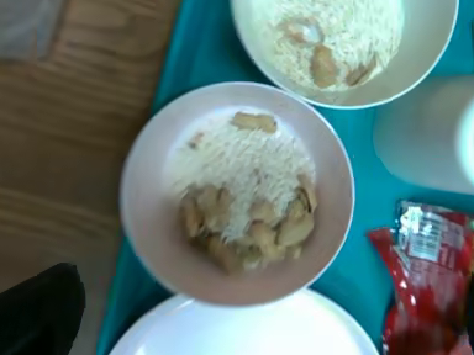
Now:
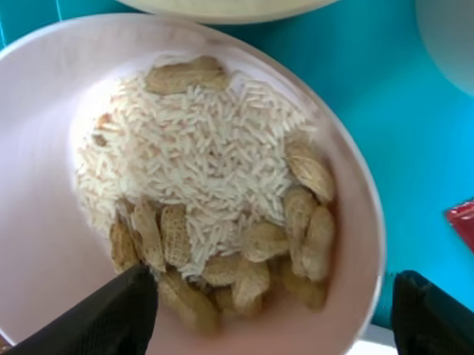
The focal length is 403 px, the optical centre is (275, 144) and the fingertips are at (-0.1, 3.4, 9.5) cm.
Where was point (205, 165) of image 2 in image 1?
[251, 175]
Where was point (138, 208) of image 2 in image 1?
[205, 191]
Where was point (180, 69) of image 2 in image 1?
[253, 117]
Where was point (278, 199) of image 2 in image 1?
[288, 202]
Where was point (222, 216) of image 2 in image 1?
[254, 206]
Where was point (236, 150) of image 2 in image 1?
[270, 171]
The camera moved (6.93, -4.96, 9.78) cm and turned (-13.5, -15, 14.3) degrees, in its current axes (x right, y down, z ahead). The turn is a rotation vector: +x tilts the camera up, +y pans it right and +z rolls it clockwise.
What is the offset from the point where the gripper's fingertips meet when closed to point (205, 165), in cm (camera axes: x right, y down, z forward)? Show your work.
In image 1: (251, 175)
Lens distortion: small
Corrected for the turn = (251, 175) rotated by (13.5, 15, -14.3) degrees = (354, 71)
Parallax in x = 354 - 205 = 149 px
Pixels from centre = 354 - 275 = 79 px
Depth = (focal length * move right - pixels from centre * move ahead) / parallax = (403 * 6.93 - 79 * 9.78) / 149 = (2792.79 - 772.62) / 149 = 2020.17 / 149 = 13.6 cm
Right of the camera = (x - centre x) * depth / focal length = (205 - 275) * 13.6 / 403 = -2.4 cm
Down from the camera = (y - centre y) * depth / focal length = (165 - 144) * 13.6 / 403 = 0.7 cm
From the fingertips = (right, down, depth) - fingertips = (-2.4, 0.7, 13.6) - (-0.1, 3.4, 9.5) = (-2.3, -2.7, 4.1) cm
If I closed now, would that point be between the fingertips? no
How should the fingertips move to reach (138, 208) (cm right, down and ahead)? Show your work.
In image 1: (205, 191)
Lens distortion: small
Corrected for the turn = (205, 191) rotated by (13.5, 15, -14.3) degrees = (312, 99)
Parallax in x = 312 - 138 = 174 px
Pixels from centre = 312 - 275 = 37 px
Depth = (focal length * move right - pixels from centre * move ahead) / parallax = (403 * 6.93 - 37 * 9.78) / 174 = (2792.79 - 361.86) / 174 = 2430.93 / 174 = 14.0 cm
Right of the camera = (x - centre x) * depth / focal length = (138 - 275) * 14.0 / 403 = -4.8 cm
Down from the camera = (y - centre y) * depth / focal length = (208 - 144) * 14.0 / 403 = 2.2 cm
From the fingertips = (right, down, depth) - fingertips = (-4.8, 2.2, 14.0) - (-0.1, 3.4, 9.5) = (-4.7, -1.2, 4.5) cm
If I closed now, would that point be between the fingertips? no
